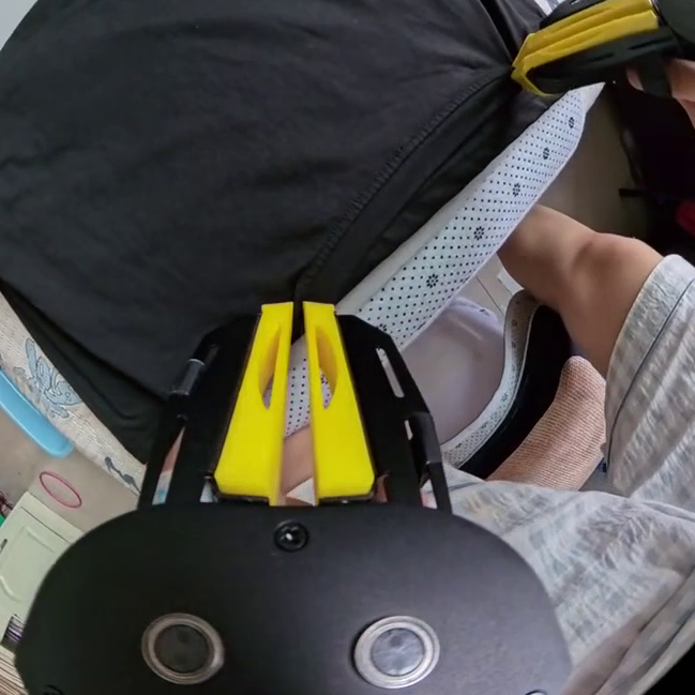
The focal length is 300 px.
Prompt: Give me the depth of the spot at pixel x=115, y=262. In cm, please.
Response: 15.2

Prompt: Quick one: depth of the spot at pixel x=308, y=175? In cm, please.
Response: 16.0

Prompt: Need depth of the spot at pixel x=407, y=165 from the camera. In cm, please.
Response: 17.2

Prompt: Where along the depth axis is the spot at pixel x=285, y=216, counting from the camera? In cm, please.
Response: 16.8

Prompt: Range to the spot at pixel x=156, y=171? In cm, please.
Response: 13.7

